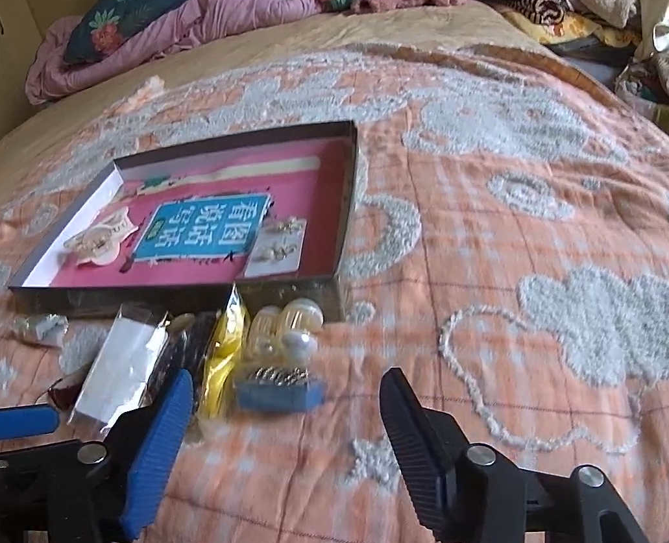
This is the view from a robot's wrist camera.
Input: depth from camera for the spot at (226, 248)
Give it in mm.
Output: 318
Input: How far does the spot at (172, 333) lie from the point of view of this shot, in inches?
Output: 9.4
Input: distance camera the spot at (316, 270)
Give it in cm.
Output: 27.6
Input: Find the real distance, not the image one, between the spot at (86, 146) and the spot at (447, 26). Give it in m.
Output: 0.956
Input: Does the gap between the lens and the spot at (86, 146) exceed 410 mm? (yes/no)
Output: Yes
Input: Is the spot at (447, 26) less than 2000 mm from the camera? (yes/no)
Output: Yes
